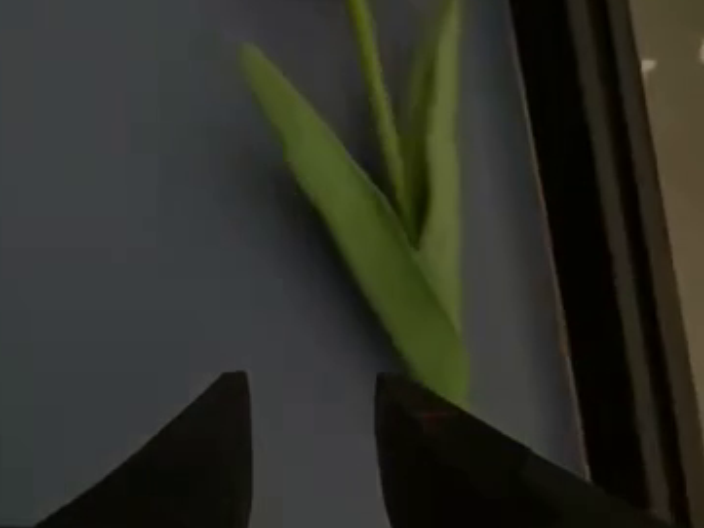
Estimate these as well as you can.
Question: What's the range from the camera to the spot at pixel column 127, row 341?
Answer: 13.8 cm

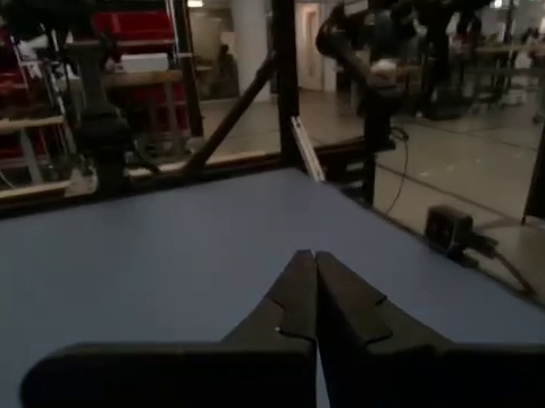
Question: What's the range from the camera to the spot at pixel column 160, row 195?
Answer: 68.9 cm

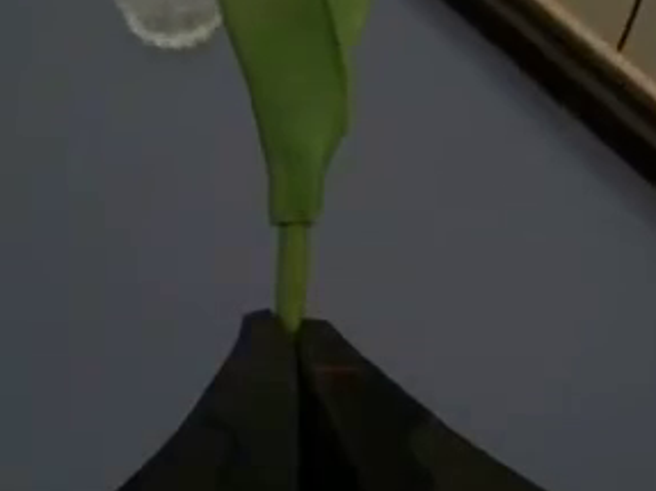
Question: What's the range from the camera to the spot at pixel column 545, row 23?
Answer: 35.8 cm

